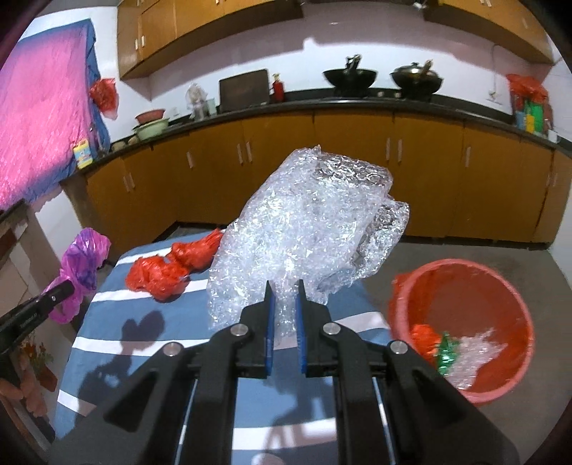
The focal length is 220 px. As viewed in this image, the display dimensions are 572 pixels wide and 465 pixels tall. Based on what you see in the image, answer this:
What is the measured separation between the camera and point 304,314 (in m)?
0.08

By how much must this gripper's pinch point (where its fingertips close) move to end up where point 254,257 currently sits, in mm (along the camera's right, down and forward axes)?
(-19, -22, 2)

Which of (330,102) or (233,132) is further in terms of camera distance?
(233,132)

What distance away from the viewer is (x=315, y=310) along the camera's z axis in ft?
0.29

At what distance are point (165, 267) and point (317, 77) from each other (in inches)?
59.76

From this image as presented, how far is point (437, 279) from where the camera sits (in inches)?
13.21

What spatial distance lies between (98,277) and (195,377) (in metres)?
1.83

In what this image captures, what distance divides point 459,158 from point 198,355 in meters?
1.21

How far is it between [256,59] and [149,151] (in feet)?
3.43

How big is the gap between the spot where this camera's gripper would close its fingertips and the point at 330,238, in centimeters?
4.3

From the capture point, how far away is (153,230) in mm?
1413

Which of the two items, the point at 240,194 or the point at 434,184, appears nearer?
the point at 434,184

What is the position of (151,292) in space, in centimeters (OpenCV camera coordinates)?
(-23.5, 10.3, 32.5)

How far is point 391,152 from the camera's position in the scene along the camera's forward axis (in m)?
0.90

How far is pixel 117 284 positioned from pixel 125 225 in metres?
1.05

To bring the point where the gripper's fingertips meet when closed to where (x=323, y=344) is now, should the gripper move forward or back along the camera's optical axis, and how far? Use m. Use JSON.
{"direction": "back", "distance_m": 0.058}

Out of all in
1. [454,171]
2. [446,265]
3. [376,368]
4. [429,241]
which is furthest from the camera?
[429,241]

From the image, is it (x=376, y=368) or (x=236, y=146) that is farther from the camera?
(x=236, y=146)

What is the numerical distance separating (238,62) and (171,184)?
3.574 feet

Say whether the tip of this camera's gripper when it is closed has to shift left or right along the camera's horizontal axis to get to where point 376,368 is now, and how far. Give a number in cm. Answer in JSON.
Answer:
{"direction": "right", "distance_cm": 3.1}

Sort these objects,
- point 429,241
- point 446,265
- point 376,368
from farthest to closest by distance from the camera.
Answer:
1. point 429,241
2. point 446,265
3. point 376,368

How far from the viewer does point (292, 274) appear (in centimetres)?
11.4

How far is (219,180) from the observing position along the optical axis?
127.6 centimetres

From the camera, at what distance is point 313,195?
155 millimetres

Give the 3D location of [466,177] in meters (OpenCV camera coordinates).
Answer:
(0.932, -0.288, 0.809)

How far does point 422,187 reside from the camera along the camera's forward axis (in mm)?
940

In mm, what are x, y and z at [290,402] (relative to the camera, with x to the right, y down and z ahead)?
(6, 186, 190)
